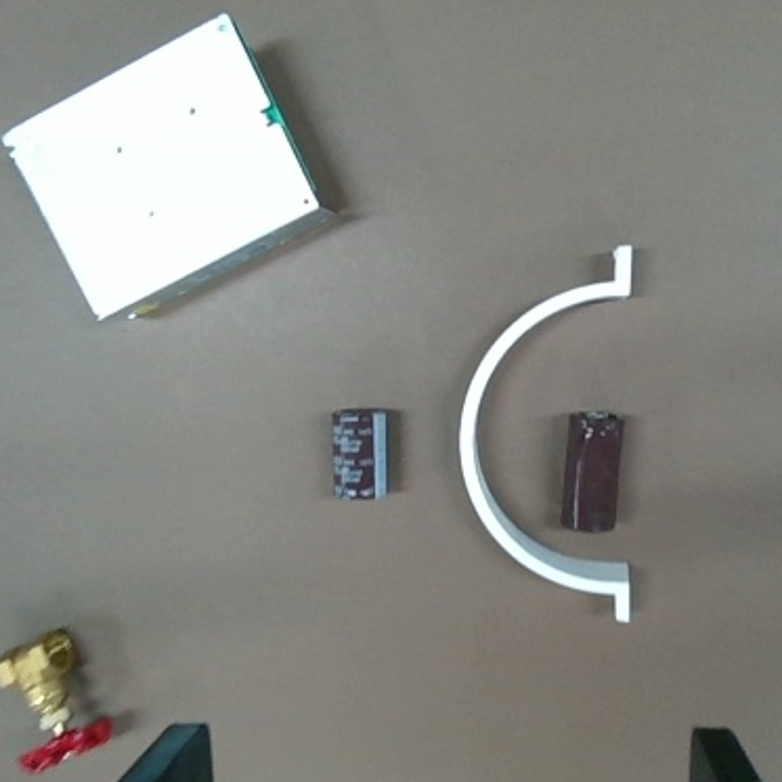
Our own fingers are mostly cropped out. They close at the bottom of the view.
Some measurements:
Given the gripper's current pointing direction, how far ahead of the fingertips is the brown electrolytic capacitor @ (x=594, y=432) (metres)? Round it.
0.26 metres.
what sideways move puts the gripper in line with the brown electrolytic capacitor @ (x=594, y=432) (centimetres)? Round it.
6 centimetres to the right.
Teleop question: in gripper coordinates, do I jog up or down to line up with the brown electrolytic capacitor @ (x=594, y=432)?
Up.
